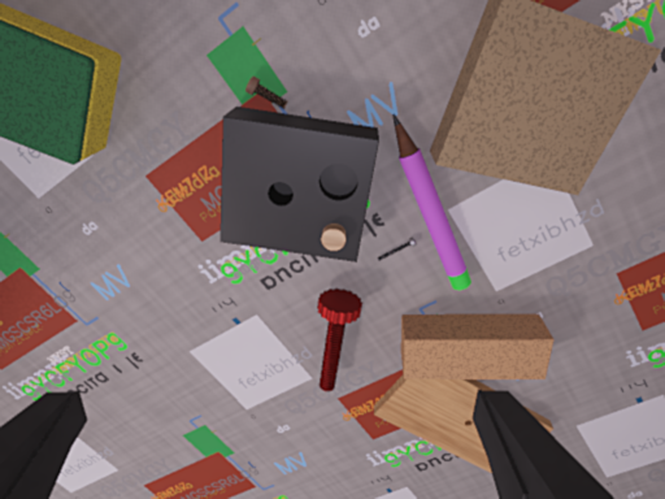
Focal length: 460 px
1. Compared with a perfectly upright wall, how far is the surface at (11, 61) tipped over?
90°
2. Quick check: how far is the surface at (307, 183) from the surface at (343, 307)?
9 centimetres
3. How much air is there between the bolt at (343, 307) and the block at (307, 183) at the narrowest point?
4 centimetres
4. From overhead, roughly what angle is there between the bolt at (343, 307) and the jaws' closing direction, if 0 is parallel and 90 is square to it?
84°
